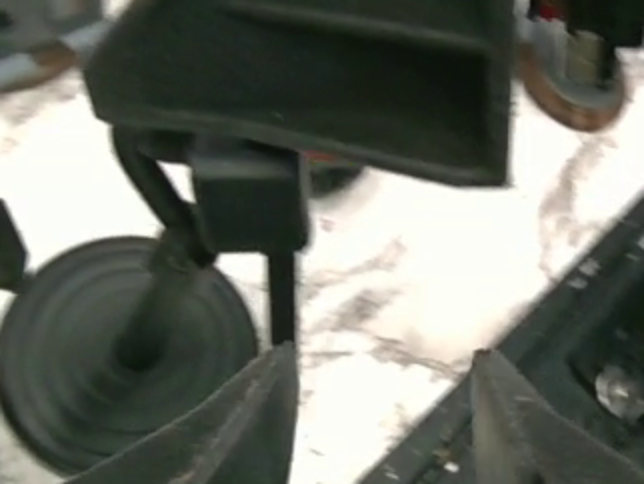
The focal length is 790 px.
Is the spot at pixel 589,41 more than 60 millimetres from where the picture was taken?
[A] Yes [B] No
[A] Yes
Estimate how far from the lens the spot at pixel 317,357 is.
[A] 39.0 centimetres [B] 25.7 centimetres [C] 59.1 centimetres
[A] 39.0 centimetres
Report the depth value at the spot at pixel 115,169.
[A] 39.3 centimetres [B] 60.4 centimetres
[A] 39.3 centimetres
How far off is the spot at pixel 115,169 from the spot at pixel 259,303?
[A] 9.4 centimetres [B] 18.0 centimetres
[A] 9.4 centimetres
